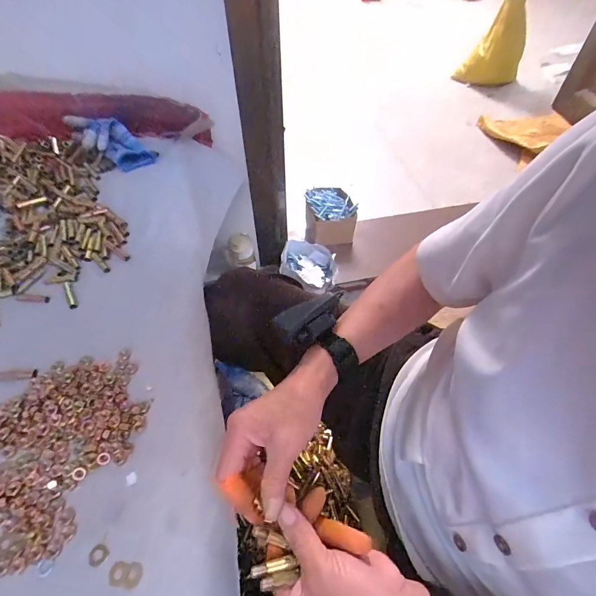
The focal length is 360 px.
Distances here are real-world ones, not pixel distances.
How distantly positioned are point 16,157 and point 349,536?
828 mm

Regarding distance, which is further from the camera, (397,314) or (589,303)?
(397,314)

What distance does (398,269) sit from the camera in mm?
407

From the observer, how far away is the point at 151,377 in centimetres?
42.6

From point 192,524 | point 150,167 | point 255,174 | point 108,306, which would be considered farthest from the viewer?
point 255,174

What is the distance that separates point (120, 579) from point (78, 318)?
0.299 m

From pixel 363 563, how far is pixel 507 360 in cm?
18.7

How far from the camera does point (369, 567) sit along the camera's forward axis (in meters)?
0.269

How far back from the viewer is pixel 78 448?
1.221ft

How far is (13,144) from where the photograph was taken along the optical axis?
2.232 feet

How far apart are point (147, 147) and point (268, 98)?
0.291m

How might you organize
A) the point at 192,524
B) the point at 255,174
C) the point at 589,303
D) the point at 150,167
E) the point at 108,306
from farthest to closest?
1. the point at 255,174
2. the point at 150,167
3. the point at 108,306
4. the point at 192,524
5. the point at 589,303

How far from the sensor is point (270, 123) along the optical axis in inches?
34.19

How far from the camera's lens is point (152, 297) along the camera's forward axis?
50.8 centimetres

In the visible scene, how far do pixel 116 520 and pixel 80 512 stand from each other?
0.119ft

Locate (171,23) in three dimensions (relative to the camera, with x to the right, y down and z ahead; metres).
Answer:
(-0.223, -0.484, 0.627)

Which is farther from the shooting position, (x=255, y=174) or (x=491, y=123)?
(x=491, y=123)

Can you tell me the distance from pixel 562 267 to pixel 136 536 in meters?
0.412

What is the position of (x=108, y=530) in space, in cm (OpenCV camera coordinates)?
(-17.8, 21.7, 33.3)

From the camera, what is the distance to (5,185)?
636 mm

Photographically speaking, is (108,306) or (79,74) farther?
(79,74)

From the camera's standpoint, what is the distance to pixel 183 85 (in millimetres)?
753

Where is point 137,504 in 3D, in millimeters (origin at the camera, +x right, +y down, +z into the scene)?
(-156, 200, 344)
